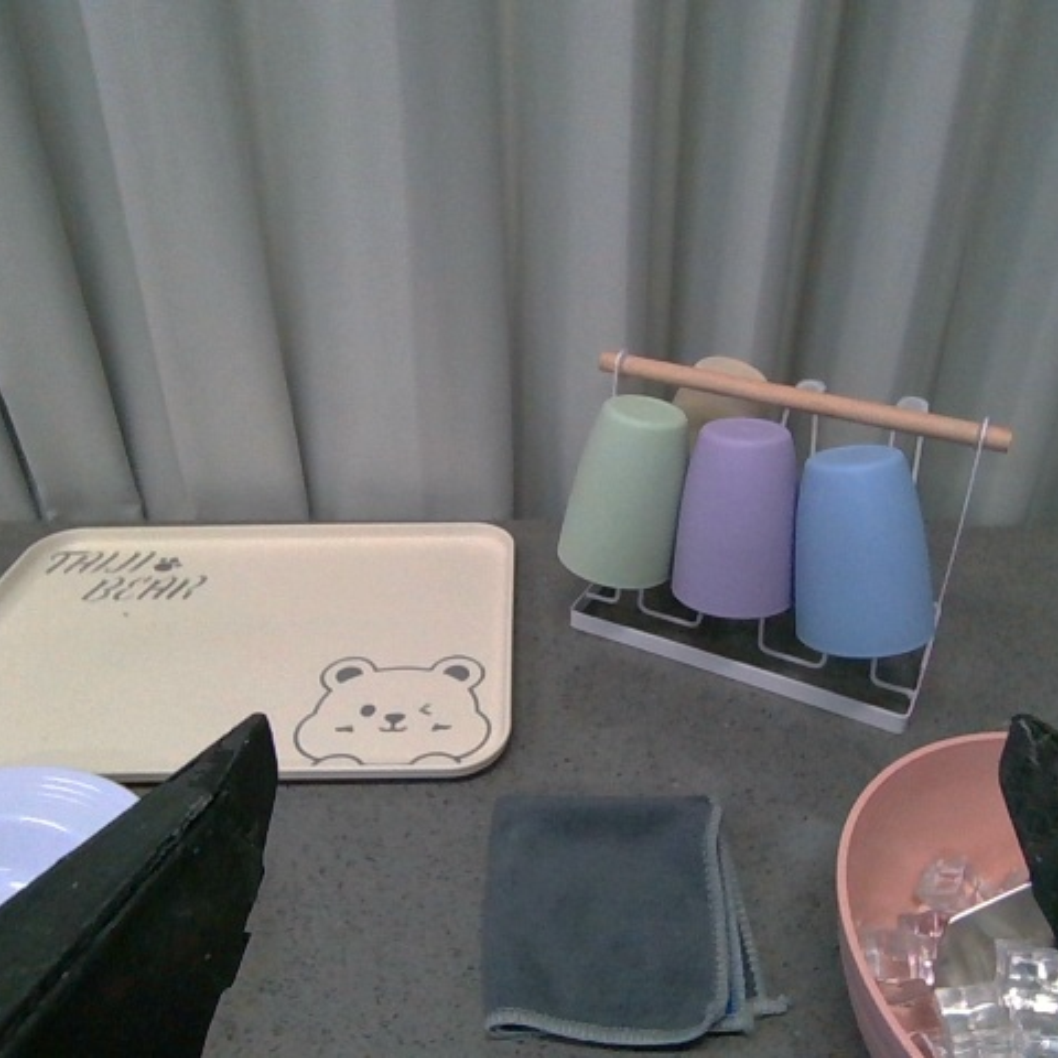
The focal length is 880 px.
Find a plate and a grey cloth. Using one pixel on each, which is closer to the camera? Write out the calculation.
Plate: pixel (120, 649), depth ≈ 61.0 cm
Grey cloth: pixel (616, 931), depth ≈ 40.5 cm
Compare the depths: 40.5 < 61.0
Closer: grey cloth
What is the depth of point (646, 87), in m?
0.598
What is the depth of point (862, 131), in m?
0.635
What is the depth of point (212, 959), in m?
0.085
